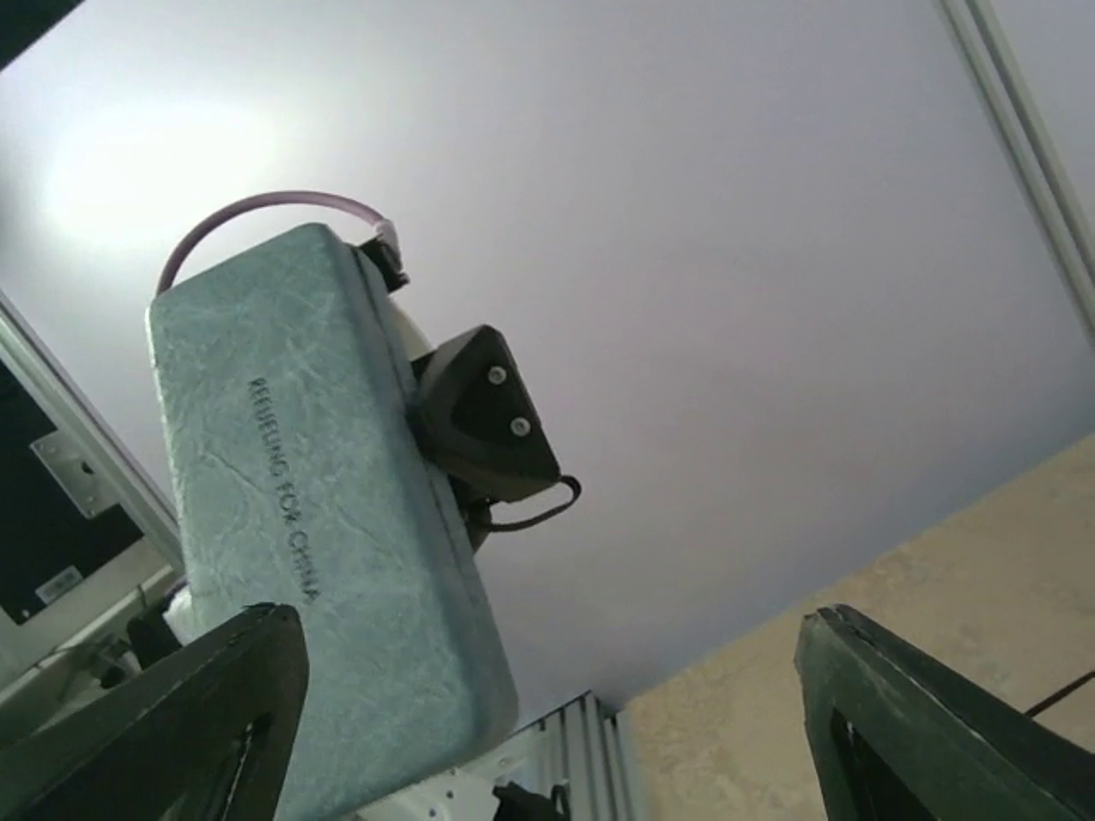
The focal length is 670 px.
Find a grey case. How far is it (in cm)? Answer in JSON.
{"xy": [313, 508], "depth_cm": 16.8}
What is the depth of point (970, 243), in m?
0.729
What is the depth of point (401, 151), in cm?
69.0
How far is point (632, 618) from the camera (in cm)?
80.9
